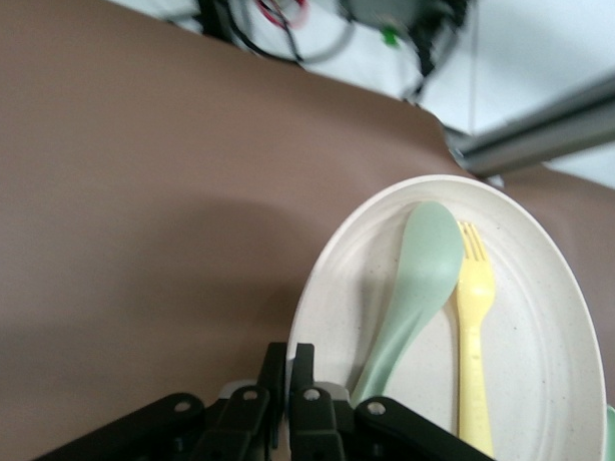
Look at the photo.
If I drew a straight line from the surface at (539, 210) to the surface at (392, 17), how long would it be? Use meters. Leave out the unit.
0.259
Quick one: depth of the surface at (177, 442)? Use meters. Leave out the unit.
0.106
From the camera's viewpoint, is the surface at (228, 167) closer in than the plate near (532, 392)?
no
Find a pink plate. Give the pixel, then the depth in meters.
not in the image
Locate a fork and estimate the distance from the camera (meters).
(472, 322), 0.192 m
